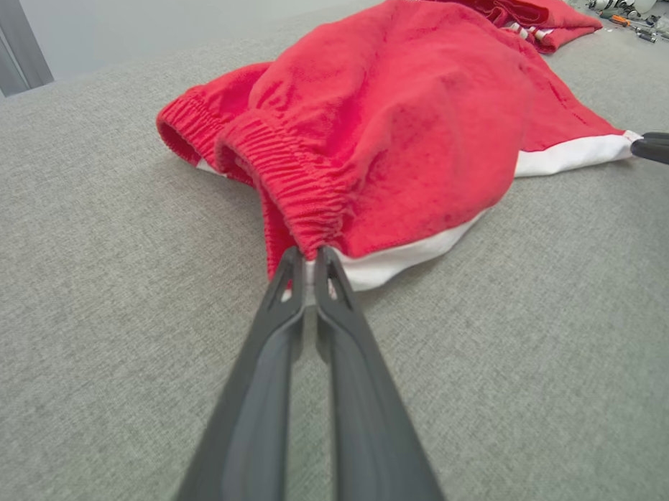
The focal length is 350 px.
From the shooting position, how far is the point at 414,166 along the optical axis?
0.489ft

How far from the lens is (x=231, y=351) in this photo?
0.131 meters

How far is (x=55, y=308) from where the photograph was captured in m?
0.130

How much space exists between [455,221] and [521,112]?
109 millimetres

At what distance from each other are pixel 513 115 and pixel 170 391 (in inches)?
8.73

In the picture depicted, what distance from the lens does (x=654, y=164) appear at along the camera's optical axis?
26.5 centimetres

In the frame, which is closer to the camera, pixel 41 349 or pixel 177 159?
pixel 41 349

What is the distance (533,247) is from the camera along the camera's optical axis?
0.189m

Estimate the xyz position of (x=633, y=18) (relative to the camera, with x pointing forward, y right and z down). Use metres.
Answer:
(1.838, 1.558, -1.210)

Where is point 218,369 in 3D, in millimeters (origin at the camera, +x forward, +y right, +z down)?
(126, -43, 44)

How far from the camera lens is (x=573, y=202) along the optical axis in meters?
0.218

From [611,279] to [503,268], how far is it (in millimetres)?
61

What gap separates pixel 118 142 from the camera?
0.654 ft

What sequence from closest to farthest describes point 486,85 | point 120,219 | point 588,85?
point 120,219 < point 486,85 < point 588,85

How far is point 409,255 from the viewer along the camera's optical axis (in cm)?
14.5

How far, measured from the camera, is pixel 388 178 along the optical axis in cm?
14.4

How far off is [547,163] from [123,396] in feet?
0.846

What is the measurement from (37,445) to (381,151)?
0.158 metres

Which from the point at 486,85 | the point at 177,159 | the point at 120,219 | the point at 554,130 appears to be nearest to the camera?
the point at 120,219

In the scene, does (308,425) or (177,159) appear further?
(177,159)

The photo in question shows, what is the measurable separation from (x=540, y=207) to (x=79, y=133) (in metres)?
0.284

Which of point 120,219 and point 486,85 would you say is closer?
point 120,219

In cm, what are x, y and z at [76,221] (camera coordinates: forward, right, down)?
(15.8, -12.6, -1.4)
